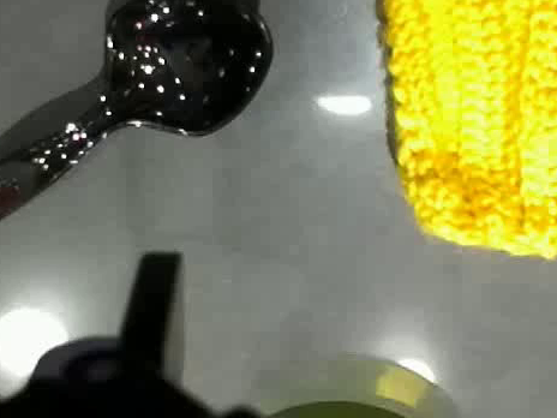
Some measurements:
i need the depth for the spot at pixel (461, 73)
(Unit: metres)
0.321

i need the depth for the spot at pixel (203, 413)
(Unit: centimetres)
10.6

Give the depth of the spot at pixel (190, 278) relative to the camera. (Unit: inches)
15.1

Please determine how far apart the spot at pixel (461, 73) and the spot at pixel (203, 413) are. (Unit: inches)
9.4

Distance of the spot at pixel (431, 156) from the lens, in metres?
0.331

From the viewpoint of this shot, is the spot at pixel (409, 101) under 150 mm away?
nope

